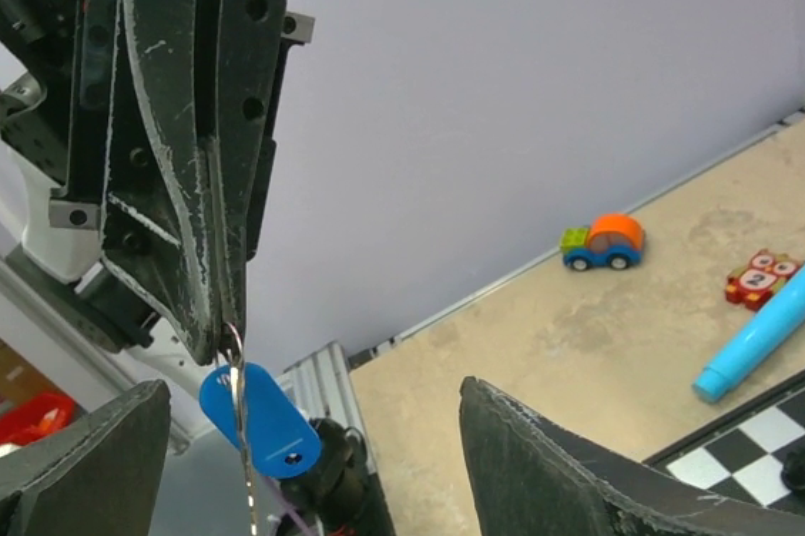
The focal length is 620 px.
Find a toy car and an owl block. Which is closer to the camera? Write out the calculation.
Toy car: pixel (604, 244), depth ≈ 77.2 cm
Owl block: pixel (760, 277), depth ≈ 64.5 cm
Compare the depths: 64.5 < 77.2
Answer: owl block
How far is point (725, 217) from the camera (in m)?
0.747
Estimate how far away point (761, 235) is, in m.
0.703
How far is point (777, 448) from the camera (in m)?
0.522
